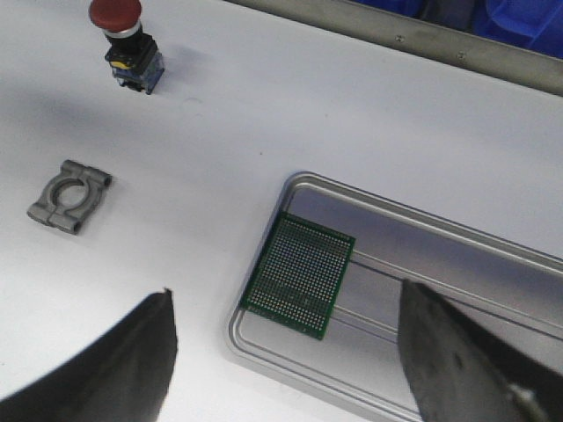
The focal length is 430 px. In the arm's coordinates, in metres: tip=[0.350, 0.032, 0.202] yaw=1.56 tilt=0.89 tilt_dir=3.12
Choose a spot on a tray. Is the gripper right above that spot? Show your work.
Tray: at (505, 283)
Spot straight below the gripper: (285, 396)
Gap right in the picture ≈ 0.155 m
Gap up in the picture ≈ 0.068 m
Picture right, in the arm's axes = (cos(yaw), sin(yaw)) = (cos(1.56), sin(1.56)) = (0.011, 1.000)
Picture up, in the arm's axes = (-sin(yaw), cos(yaw)) = (-1.000, 0.011)
Move = gap right × picture right + gap up × picture up = 0.155 × (0.011, 1.000) + 0.068 × (-1.000, 0.011) = (-0.066, 0.156) m
New position = tip + move = (0.350, 0.032) + (-0.066, 0.156) = (0.284, 0.188) m
Length of the move = √((-0.066)² + 0.156²) = 0.169 m
Lined up (within 0.02 m)? 0.169 ≥ 0.02, so no
